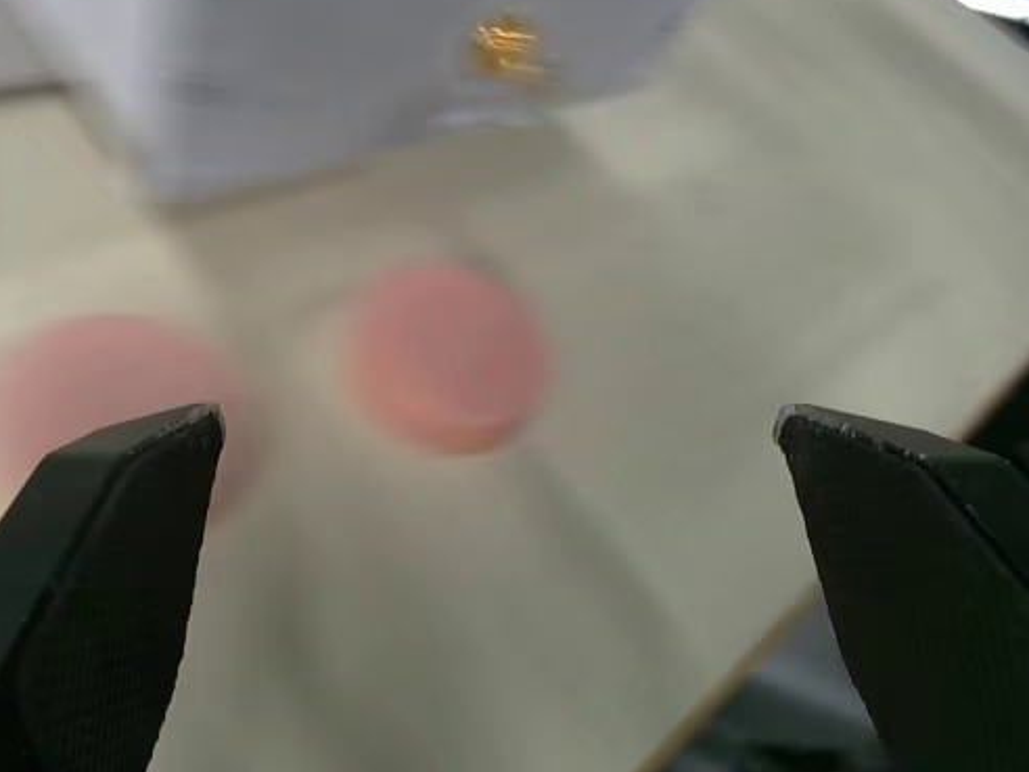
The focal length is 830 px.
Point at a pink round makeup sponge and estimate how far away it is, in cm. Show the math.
Position in the image: (452, 365)
Opposite edges: (360, 313), (538, 402)
Size in pixels = √((538 - 360)² + (402 - 313)²) = 199 px
True size ≈ 5.3 cm
Depth = focal length × true size / size in pixels = 830 × 5.3 / 199 = 22.1 cm
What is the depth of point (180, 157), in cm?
14.8
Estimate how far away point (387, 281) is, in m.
0.23
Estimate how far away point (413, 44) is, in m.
0.16
